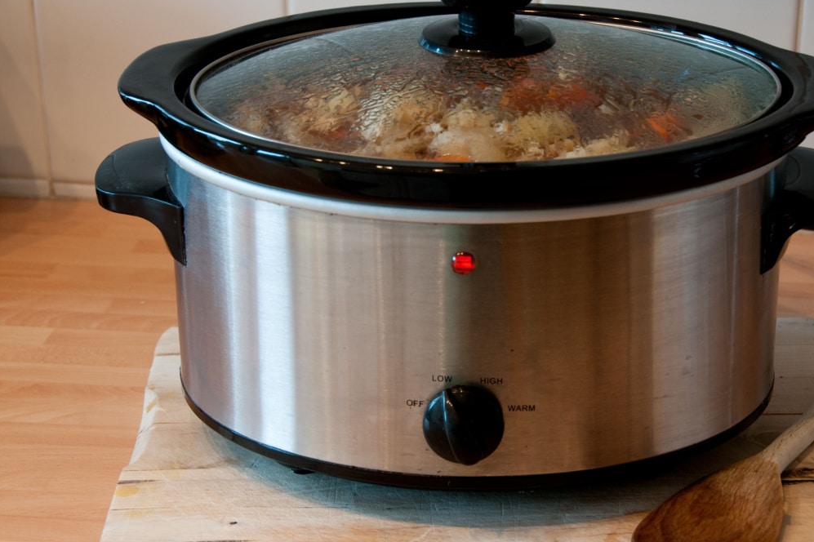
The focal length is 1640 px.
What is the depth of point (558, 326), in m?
0.783
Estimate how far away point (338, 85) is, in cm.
84.4
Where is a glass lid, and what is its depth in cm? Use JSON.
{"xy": [484, 89], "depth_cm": 82.7}
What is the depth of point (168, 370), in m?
0.976
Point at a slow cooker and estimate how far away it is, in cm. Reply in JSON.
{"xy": [477, 228], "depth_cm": 76.0}
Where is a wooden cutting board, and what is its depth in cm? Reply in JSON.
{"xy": [326, 507], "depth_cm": 85.2}
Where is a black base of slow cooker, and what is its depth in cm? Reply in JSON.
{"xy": [480, 482], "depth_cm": 81.1}
